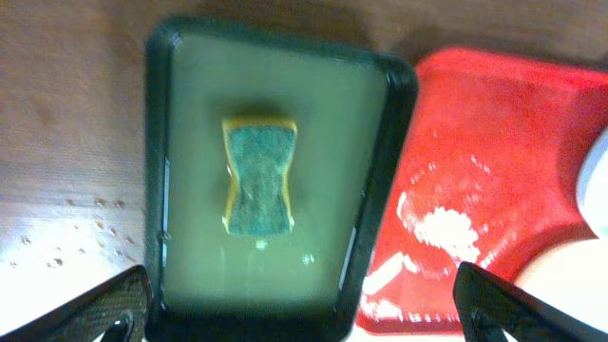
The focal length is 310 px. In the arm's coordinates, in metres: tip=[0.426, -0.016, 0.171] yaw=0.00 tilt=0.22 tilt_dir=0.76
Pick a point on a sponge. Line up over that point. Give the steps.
Sponge: at (258, 139)
Going straight down, the gripper lands at: (272, 156)
Offset right in the image ≈ -0.010 m
Offset up in the image ≈ 0.013 m
Image right, in the arm's axes = (cos(yaw), sin(yaw)) = (cos(0.00), sin(0.00)) = (1.000, 0.000)
Image up, in the arm's axes = (-sin(yaw), cos(yaw)) = (0.000, 1.000)
Move = offset right * image right + offset up * image up = -0.010 * (1.000, 0.000) + 0.013 * (0.000, 1.000) = (-0.010, 0.013) m
Goal = tip + move = (0.426, -0.016) + (-0.010, 0.013) = (0.416, -0.003) m
Distance to move = sqrt((-0.010)^2 + 0.013^2) = 0.016 m
Already lined up (within 0.02 m)? 0.016 < 0.02, so yes
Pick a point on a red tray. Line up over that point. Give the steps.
Red tray: at (509, 120)
Going straight down, the gripper lands at: (272, 156)
Offset right in the image ≈ 0.228 m
Offset up in the image ≈ 0.021 m
Image right, in the arm's axes = (cos(yaw), sin(yaw)) = (cos(0.00), sin(0.00)) = (1.000, 0.000)
Image up, in the arm's axes = (-sin(yaw), cos(yaw)) = (0.000, 1.000)
Move = offset right * image right + offset up * image up = 0.228 * (1.000, 0.000) + 0.021 * (0.000, 1.000) = (0.228, 0.021) m
Goal = tip + move = (0.426, -0.016) + (0.228, 0.021) = (0.654, 0.005) m
Distance to move = sqrt(0.228^2 + 0.021^2) = 0.229 m
Already lined up (within 0.02 m)? 0.229 >= 0.02, so no
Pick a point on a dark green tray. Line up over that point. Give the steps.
Dark green tray: at (169, 327)
Going straight down, the gripper lands at: (272, 156)
Offset right in the image ≈ -0.100 m
Offset up in the image ≈ -0.168 m
Image right, in the arm's axes = (cos(yaw), sin(yaw)) = (cos(0.00), sin(0.00)) = (1.000, 0.000)
Image up, in the arm's axes = (-sin(yaw), cos(yaw)) = (0.000, 1.000)
Move = offset right * image right + offset up * image up = -0.100 * (1.000, 0.000) + (-0.168) * (0.000, 1.000) = (-0.100, -0.168) m
Goal = tip + move = (0.426, -0.016) + (-0.100, -0.168) = (0.326, -0.184) m
Distance to move = sqrt((-0.100)^2 + (-0.168)^2) = 0.196 m
Already lined up (within 0.02 m)? 0.196 >= 0.02, so no
